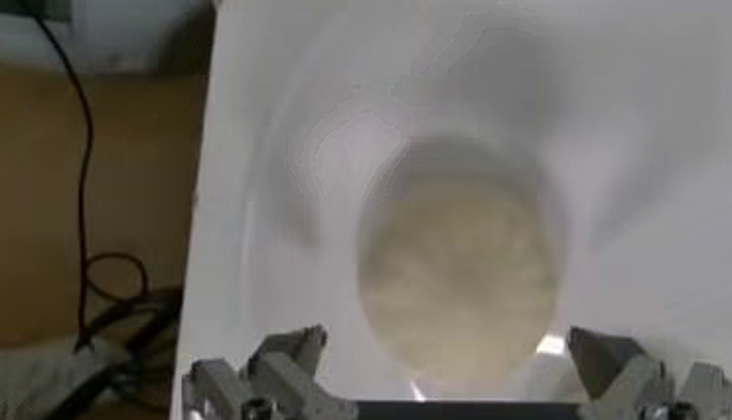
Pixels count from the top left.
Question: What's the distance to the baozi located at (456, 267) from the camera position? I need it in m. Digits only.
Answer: 0.277

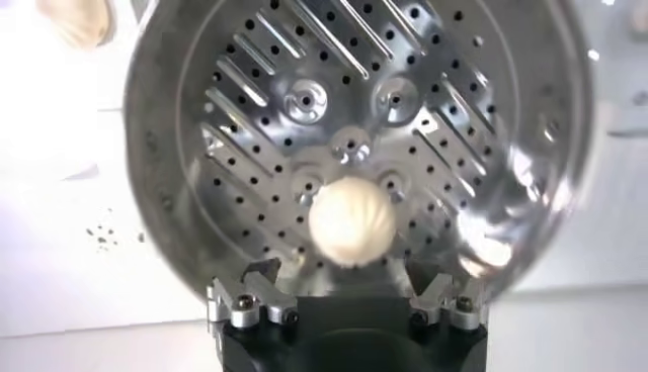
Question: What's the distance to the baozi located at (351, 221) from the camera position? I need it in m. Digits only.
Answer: 0.260

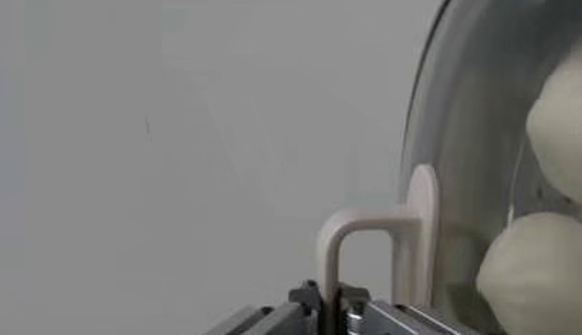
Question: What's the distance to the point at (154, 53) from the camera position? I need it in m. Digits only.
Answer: 0.498

